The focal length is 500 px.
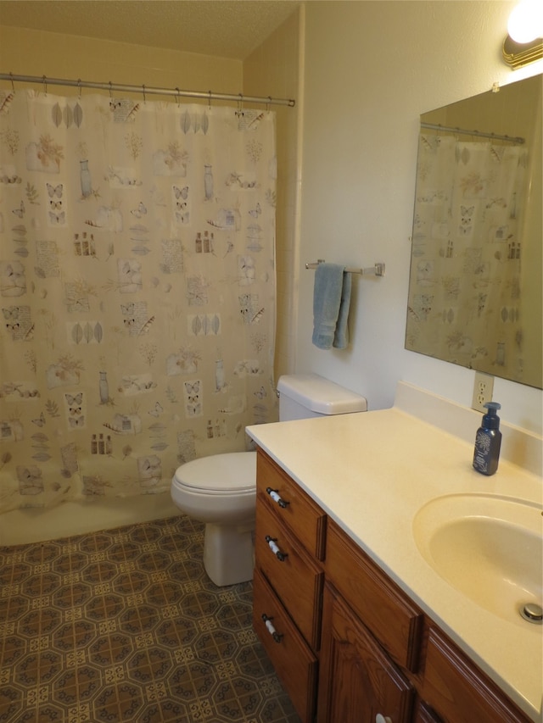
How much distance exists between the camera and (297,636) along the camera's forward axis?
1.37 m

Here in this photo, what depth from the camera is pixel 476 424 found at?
141 cm

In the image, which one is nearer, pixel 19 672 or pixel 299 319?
pixel 19 672

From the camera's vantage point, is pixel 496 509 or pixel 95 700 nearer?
pixel 496 509

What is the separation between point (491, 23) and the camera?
50.2 inches

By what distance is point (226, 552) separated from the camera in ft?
6.79

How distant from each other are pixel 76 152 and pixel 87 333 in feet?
2.49

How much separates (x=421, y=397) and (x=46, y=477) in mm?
1736

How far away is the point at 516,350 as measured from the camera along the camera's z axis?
1.27 meters

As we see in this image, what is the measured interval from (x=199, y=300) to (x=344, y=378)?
78 centimetres

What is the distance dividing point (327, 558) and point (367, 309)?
3.31ft

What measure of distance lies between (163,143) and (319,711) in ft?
7.02

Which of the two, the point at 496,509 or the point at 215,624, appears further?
the point at 215,624

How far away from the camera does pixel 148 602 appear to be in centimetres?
200

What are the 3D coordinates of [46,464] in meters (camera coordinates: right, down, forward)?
(-1.04, 0.47, 2.33)

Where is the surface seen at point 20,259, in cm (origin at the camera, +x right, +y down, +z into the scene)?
(-105, -43, 211)

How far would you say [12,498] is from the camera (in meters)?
2.31

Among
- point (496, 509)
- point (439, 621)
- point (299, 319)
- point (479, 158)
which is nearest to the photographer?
point (439, 621)

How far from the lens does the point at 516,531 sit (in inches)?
41.1

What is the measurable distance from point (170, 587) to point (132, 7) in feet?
8.32

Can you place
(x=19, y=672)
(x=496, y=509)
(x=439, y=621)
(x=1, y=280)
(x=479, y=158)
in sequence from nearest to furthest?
(x=439, y=621) < (x=496, y=509) < (x=479, y=158) < (x=19, y=672) < (x=1, y=280)

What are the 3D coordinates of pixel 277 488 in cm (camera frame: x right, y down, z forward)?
(2, 36, 142)

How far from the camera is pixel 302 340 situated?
2453mm
